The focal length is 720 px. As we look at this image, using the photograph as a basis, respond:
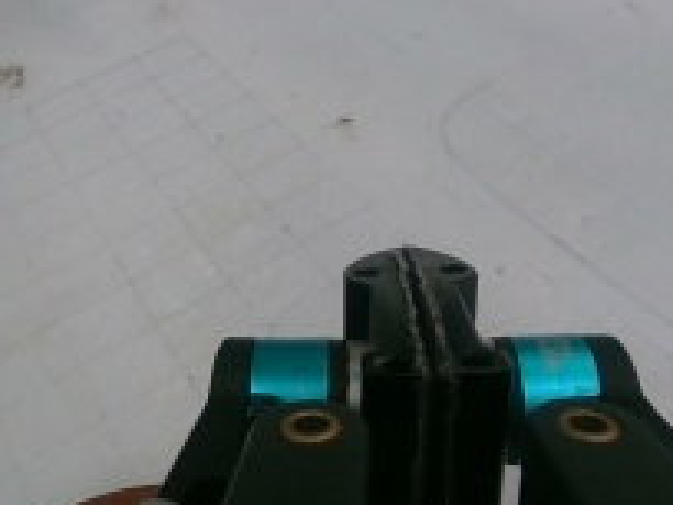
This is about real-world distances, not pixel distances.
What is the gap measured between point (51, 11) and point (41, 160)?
120 mm

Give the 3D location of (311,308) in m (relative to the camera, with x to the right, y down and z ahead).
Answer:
(-0.007, 0.015, 0.194)

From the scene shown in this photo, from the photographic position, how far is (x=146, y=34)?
0.315 m

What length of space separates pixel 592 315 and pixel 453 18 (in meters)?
0.152

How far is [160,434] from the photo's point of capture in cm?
17.4

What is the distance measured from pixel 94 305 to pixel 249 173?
0.217 ft

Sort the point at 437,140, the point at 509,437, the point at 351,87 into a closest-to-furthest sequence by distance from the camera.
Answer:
the point at 509,437, the point at 437,140, the point at 351,87

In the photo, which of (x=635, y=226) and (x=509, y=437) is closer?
(x=509, y=437)

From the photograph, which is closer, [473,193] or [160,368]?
[160,368]

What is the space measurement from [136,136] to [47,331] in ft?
0.291

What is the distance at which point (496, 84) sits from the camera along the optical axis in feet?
0.824

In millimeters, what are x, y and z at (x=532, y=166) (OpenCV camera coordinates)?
(59, -26, 219)

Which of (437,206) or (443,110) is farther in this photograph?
(443,110)

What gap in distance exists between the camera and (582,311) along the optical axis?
180 mm

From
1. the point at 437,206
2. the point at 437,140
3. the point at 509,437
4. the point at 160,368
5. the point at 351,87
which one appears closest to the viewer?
the point at 509,437

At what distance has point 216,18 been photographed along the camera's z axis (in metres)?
0.315

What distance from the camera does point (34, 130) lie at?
27.7 centimetres

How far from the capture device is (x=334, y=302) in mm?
194

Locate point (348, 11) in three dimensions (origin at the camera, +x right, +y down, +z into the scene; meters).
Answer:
(0.005, -0.099, 0.302)

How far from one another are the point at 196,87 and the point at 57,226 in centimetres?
8.0

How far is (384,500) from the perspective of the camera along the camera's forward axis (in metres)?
0.073

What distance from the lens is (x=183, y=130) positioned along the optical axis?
0.858ft

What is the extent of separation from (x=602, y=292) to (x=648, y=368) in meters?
0.024
